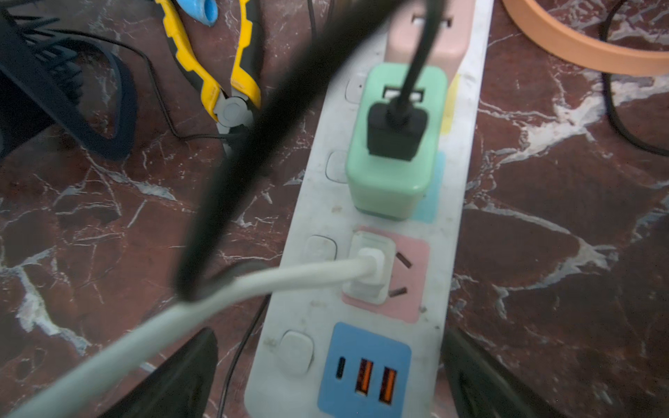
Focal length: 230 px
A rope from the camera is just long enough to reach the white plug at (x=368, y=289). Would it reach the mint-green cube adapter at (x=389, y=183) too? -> Yes.
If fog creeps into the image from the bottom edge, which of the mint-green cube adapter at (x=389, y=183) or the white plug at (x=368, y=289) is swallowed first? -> The white plug.
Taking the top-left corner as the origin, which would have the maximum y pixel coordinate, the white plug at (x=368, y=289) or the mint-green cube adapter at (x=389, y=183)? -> The white plug.
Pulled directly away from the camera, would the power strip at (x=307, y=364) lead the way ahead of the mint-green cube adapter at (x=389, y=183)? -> Yes.
